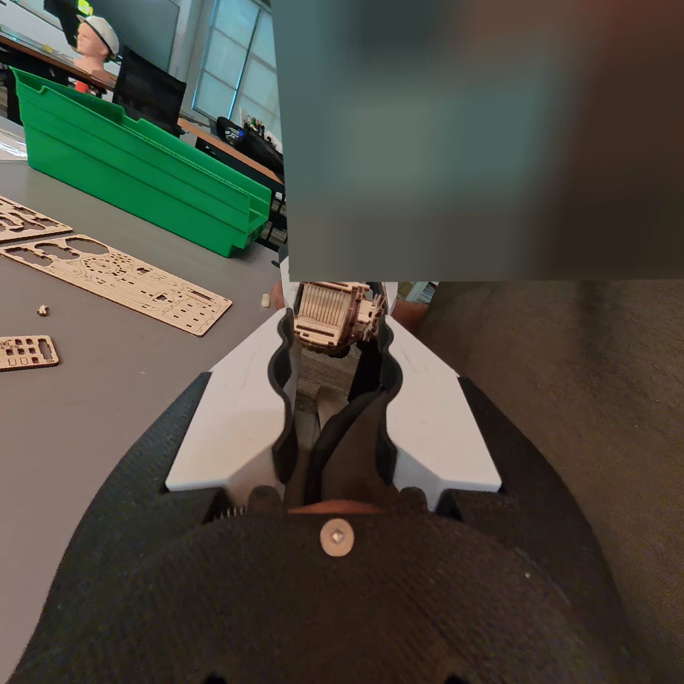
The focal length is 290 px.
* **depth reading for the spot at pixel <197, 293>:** 12.8 inches.
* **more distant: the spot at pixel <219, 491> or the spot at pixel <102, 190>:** The spot at pixel <102, 190>.
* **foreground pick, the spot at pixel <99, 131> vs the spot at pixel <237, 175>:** The spot at pixel <99, 131>.
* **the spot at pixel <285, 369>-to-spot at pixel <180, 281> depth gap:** 8.7 inches.
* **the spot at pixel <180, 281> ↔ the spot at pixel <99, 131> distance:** 9.0 inches.
